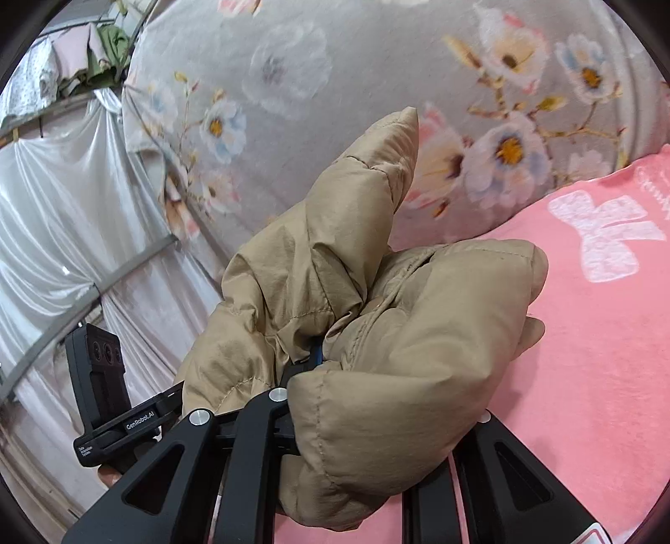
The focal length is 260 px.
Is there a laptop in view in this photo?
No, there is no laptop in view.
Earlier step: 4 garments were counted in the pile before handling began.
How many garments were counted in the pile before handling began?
4 garments were counted in the pile.
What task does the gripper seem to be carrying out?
It seems to be handling a padded tan piece of clothing, perhaps to fold or move it.
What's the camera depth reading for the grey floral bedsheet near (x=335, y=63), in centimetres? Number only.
34.4
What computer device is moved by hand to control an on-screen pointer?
A mouse
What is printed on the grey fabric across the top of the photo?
Flowers
